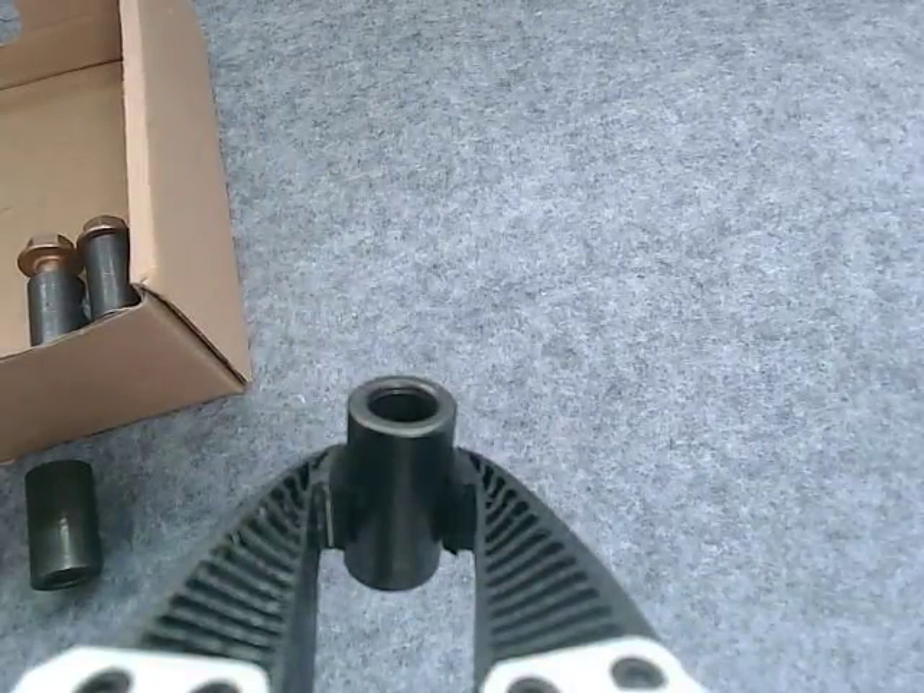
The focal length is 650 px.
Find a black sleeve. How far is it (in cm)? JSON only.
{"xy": [397, 478], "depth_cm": 11.1}
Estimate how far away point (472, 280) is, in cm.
23.6
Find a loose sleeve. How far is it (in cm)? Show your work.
Pixel: (62, 521)
Endpoints: (57, 461), (67, 587)
Apparent size = √((67 - 57)² + (587 - 461)²) = 126 px
True size ≈ 3.7 cm
Distance = focal length · true size / apparent size = 650 · 3.7 / 126 = 19.1 cm
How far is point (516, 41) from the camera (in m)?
0.294
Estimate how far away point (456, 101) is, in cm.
28.0
